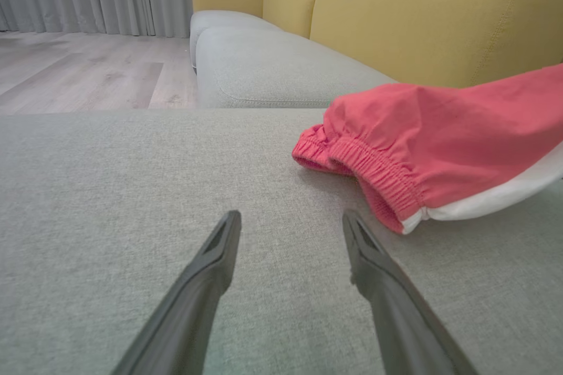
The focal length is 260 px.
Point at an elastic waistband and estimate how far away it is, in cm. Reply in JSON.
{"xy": [374, 176], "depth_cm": 15.9}
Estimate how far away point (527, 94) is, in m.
0.18
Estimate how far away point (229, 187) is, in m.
0.19
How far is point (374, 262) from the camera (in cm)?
8.1
